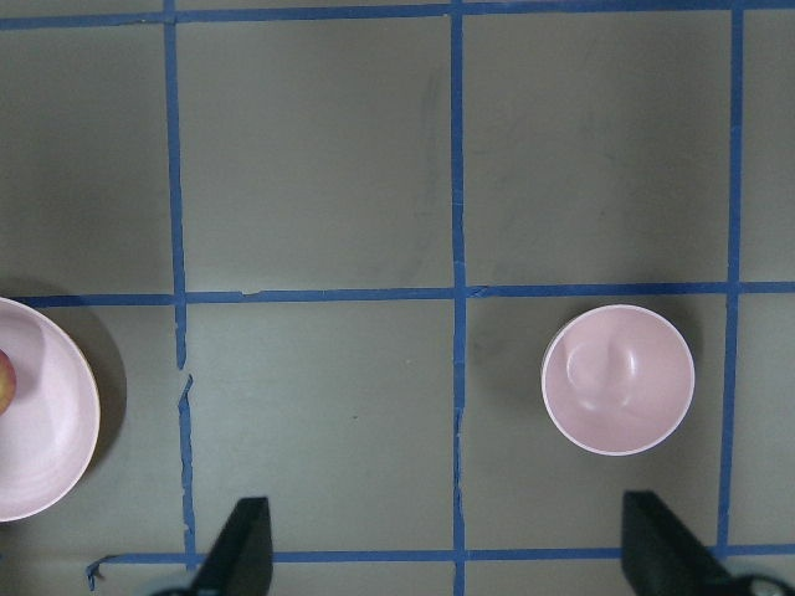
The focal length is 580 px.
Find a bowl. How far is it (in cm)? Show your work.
Pixel: (616, 371)
Opposite edges: (542, 379), (693, 379)
Size in pixels = 693 - 542 = 151 px
True size: about 11.8 cm
Distance = focal length * true size / size in pixels = 580 * 11.8 / 151 = 45.3 cm
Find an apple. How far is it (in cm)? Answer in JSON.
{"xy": [6, 369], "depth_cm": 47.8}
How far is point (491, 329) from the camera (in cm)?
50.3
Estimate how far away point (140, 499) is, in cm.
51.7
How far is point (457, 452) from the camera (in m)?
0.512
